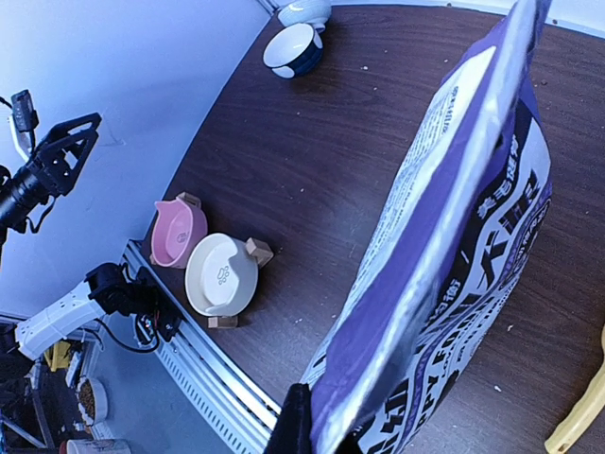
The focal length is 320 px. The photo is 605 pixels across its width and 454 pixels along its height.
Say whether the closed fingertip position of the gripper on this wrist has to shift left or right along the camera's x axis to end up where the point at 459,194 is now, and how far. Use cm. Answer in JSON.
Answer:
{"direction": "right", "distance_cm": 3.0}

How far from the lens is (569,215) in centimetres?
28.3

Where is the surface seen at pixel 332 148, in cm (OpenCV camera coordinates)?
(3.8, -11.6, 48.3)

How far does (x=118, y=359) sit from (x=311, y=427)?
2.569 ft

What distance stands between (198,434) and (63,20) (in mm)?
831

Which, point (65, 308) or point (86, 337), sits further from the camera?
point (86, 337)

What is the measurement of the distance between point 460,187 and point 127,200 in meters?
0.79

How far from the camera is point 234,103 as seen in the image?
65.6 cm

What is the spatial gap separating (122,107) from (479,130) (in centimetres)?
73.9

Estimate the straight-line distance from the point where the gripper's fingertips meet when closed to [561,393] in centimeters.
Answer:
33.1

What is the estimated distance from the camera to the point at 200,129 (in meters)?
0.70

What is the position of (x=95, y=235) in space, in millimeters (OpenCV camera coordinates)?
(-510, 24, 655)

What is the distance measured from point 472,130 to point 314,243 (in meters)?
0.39

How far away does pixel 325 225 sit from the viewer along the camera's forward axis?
0.45 m

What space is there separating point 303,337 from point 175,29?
0.70m

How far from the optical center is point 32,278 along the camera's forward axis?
553 mm

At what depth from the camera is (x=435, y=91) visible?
0.42 meters

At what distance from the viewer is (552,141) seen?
1.019 ft

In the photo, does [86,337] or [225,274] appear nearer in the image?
[225,274]

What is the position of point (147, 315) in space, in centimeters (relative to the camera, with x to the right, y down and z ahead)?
(-33.0, 18.7, 59.1)

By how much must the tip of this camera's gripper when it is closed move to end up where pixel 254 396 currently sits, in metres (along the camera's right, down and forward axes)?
(-0.080, 0.202, 0.336)

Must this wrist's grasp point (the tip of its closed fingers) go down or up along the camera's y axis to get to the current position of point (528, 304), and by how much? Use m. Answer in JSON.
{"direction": "down", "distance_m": 0.032}

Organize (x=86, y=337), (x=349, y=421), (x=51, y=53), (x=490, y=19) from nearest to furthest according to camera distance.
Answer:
(x=349, y=421) → (x=490, y=19) → (x=51, y=53) → (x=86, y=337)

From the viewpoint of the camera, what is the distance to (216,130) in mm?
659

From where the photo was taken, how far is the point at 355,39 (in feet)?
1.74

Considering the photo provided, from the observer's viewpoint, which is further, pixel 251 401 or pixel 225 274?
pixel 225 274

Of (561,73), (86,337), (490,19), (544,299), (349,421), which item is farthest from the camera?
(86,337)
